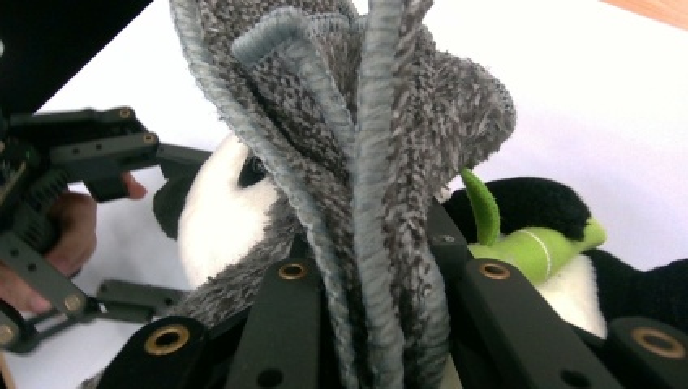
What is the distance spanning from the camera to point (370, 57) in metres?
0.066

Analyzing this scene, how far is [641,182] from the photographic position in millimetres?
205

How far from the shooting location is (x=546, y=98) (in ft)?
0.778

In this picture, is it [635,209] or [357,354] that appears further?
[635,209]

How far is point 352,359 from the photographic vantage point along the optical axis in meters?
0.067

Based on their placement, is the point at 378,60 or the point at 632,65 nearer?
the point at 378,60

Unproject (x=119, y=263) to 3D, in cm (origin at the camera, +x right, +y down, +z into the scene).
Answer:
(-18.3, 5.7, 28.6)

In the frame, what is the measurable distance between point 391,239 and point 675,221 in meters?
0.214

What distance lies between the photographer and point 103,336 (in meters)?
0.268

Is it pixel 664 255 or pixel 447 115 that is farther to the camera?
pixel 664 255

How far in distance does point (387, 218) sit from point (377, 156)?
0.041 ft

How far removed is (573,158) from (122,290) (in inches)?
10.17

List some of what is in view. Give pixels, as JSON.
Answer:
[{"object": "bunched grey cloth", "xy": [357, 162]}]

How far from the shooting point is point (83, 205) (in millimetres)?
199

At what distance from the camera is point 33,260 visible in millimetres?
153

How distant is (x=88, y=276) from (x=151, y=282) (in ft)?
0.214

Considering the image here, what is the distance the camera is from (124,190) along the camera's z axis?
202 millimetres

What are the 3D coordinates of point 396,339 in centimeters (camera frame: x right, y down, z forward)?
(1.0, 2.8, 6.8)
